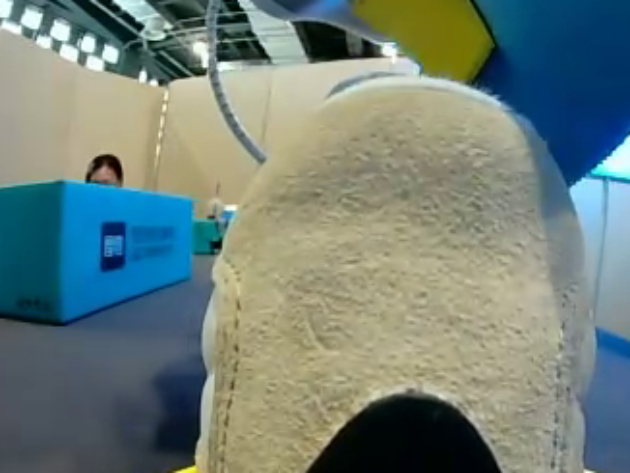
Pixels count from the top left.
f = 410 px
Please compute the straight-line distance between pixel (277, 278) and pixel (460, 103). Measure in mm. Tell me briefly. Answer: About 41 mm.
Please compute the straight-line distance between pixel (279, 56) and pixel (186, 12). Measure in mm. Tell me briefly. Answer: About 1498 mm.
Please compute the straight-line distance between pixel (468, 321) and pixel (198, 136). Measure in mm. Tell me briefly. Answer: About 2798 mm.
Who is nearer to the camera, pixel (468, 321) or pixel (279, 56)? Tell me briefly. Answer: Looks like pixel (468, 321).
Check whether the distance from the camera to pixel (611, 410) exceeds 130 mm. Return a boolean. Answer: True
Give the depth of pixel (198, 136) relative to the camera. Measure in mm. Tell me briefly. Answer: I'd estimate 2637 mm.
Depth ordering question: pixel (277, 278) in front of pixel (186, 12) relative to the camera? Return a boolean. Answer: True
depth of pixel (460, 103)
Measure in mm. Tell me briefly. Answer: Looks like 63 mm.
